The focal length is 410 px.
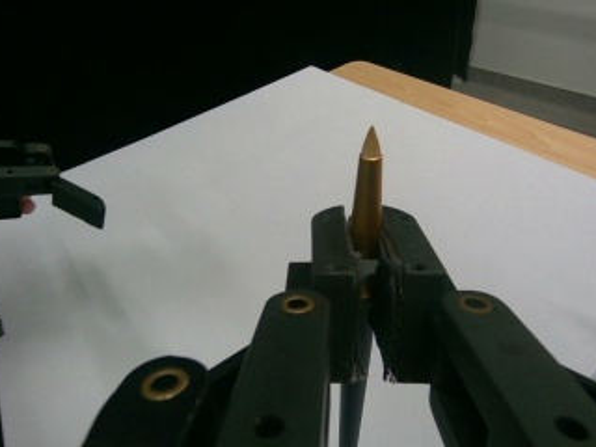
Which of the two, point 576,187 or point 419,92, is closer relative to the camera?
point 576,187

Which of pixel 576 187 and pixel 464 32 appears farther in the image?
pixel 464 32

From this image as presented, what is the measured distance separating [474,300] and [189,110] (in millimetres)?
1113

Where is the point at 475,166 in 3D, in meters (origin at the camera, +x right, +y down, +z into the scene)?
(0.182, -0.058, 0.402)

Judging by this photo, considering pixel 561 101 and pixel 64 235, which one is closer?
pixel 64 235

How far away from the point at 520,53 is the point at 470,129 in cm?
142.0

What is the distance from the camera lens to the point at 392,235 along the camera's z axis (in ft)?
0.302

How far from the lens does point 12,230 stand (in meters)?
0.449

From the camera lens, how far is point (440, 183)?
392 millimetres

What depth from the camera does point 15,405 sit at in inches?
11.77

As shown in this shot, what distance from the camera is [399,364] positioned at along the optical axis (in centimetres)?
8.0

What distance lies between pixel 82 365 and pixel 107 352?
0.018m

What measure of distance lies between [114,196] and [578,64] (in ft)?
5.488

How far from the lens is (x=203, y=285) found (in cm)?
35.0

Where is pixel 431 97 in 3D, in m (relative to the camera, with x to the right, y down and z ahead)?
(0.189, -0.178, 0.562)

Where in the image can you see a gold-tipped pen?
(367, 190)

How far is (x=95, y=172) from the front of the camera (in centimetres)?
50.9

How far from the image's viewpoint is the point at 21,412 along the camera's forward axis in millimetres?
294
